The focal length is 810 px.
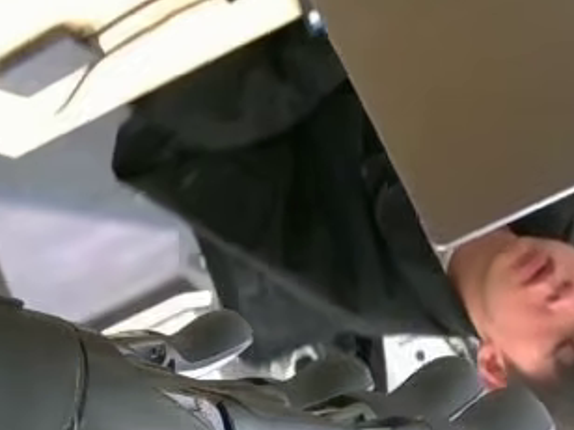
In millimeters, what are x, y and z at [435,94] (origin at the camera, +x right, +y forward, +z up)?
(71, 378, 58)

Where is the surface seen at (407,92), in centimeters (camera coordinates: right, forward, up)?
(5.8, 38.2, 5.9)

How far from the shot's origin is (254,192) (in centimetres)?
88.2

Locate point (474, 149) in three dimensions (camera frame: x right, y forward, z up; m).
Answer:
(0.086, 0.360, 0.030)

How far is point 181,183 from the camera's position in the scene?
886 mm

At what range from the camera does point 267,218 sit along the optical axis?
879 mm

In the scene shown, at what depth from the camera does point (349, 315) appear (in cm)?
90.4

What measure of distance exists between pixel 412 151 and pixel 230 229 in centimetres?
52.4

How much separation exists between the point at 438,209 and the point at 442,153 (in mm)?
28

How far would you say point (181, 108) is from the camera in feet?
2.790

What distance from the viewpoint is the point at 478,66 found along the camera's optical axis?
37.7 cm

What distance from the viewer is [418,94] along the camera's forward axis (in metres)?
0.380

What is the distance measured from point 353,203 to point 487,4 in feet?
1.666

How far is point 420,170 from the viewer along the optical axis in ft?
1.194

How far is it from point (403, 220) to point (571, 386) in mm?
246

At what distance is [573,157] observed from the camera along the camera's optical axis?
1.137ft
